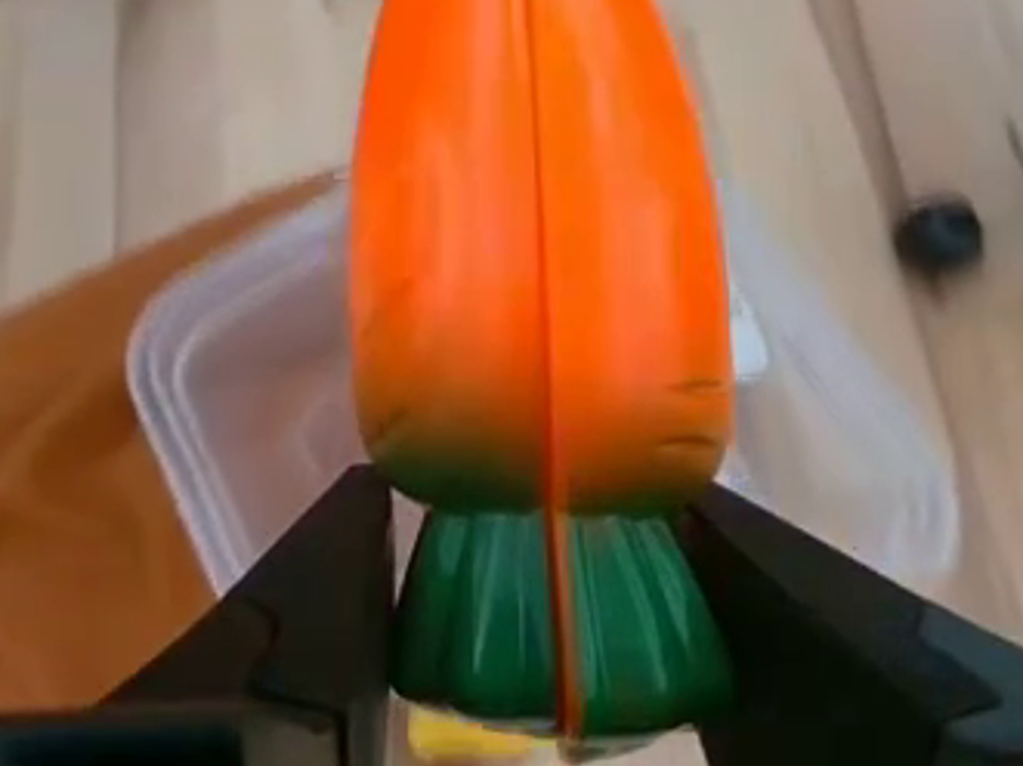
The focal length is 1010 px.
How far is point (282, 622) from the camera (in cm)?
7.1
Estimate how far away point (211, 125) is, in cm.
40.0
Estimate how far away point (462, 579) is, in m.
0.085
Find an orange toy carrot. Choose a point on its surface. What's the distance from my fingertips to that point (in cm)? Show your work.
Where the fingertips would meet: at (520, 520), depth ~ 10.9 cm
Orange toy carrot: at (539, 288), depth ~ 8.3 cm
Forward = object depth - fingertip depth = 8.3 - 10.9 = -2.6 cm
Right of the fingertips ~ -0.1 cm
Down from the fingertips ~ -2.3 cm
Straight-line distance = sqrt(forward**2 + right**2 + down**2) = sqrt((-2.6)**2 + (-0.1)**2 + (-2.3)**2) = 3.5 cm
